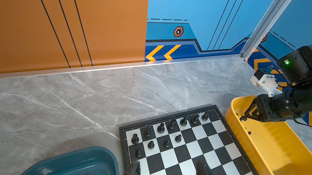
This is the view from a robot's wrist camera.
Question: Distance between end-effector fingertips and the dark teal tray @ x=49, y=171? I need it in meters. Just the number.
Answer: 0.296

